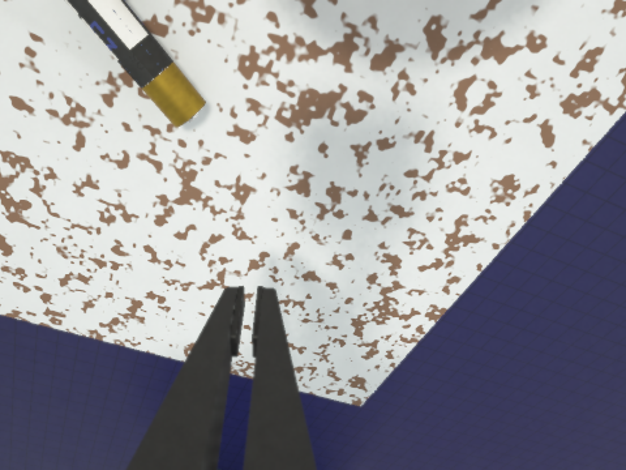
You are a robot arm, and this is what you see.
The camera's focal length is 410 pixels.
is the battery at pixel [141, 56] on the gripper's right side
True or false? -> False
How far should I advance the hand so its fingertips are level with the battery at pixel [141, 56] in centimetres? -> 4.9 centimetres
Measured only along the gripper's pointing direction, how far away from the fingertips is the surface at [244, 244] in centimetres? -> 6.6 centimetres
How far is the surface at [171, 72] in front of your fingers, counting only the gripper's forward direction in centimetres? -> 5.2 centimetres
